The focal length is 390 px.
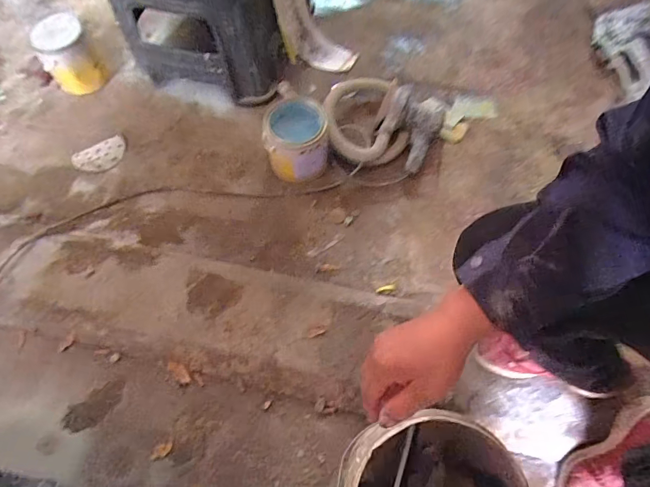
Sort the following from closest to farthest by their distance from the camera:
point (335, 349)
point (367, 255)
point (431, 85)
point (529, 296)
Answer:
point (529, 296), point (335, 349), point (367, 255), point (431, 85)

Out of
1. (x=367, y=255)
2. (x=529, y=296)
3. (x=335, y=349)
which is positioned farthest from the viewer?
(x=367, y=255)

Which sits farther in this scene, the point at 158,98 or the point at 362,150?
the point at 158,98

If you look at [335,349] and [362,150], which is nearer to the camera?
[335,349]

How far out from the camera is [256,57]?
1124 millimetres

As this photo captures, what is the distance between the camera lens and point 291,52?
1189 millimetres

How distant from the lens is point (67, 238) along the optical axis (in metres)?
0.996

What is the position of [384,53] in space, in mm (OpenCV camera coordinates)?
(188, -604, 1240)

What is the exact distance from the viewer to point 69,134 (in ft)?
3.814

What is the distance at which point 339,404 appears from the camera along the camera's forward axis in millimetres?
822

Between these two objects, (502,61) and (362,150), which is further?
(502,61)

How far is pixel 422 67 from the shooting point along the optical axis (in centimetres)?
122.1

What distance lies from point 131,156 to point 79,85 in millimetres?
313

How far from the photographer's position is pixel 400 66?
122.4 cm

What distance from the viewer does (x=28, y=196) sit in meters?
1.078

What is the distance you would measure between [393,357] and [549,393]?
571 millimetres

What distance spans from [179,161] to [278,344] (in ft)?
2.049

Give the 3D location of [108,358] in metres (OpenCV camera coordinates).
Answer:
(-0.490, 0.259, 0.882)

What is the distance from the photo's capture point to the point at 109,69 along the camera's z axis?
4.294 feet

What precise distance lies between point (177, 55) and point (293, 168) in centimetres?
47.9

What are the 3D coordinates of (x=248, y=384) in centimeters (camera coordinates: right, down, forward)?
(-16.4, 30.3, 83.9)

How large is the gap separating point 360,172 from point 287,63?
0.429m

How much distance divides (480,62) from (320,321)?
0.966 metres
